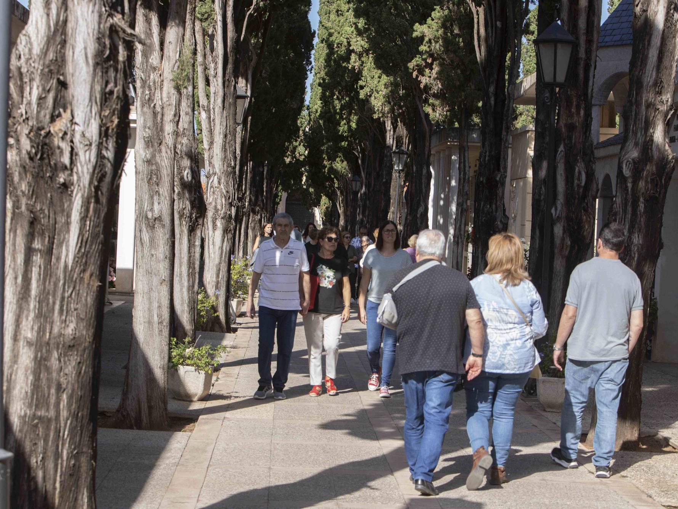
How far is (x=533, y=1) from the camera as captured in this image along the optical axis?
16.7 meters

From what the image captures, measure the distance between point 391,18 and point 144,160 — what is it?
16.6 meters

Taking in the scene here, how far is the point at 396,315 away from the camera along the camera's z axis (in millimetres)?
6102

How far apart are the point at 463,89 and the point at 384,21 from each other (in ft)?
11.3

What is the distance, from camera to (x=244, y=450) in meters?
7.02

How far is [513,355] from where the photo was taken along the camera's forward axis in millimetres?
6024

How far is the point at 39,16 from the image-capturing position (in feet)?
11.8

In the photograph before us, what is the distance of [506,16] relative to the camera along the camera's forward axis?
15.4m

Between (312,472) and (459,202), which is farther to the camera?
(459,202)

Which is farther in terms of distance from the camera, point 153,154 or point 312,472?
point 153,154

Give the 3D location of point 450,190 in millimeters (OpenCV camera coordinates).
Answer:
(4352, -2496, 34972)

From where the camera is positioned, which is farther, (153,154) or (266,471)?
(153,154)

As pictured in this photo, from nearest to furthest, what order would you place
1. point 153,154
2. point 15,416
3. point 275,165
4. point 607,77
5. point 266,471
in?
point 15,416 → point 266,471 → point 153,154 → point 607,77 → point 275,165

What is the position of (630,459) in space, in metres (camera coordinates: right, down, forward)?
(2.34, 1.65, 7.23)

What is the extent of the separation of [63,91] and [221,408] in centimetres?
573

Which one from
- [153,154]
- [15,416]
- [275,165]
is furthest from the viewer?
[275,165]

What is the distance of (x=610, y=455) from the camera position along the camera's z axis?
648 centimetres

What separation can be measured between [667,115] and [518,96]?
15627 millimetres

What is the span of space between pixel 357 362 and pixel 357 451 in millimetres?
5693

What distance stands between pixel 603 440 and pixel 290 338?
154 inches

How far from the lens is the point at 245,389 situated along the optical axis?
1016 centimetres

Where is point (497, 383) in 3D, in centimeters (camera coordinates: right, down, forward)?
(109, 89, 618)

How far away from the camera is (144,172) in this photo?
8.00m
